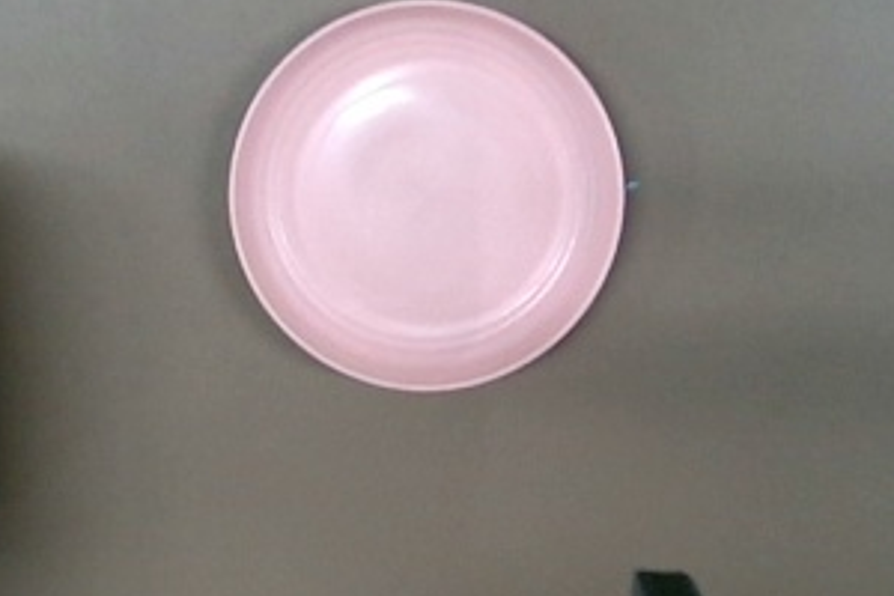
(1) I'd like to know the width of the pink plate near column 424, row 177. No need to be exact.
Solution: 20 cm.
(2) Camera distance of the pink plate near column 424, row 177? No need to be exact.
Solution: 60 cm.
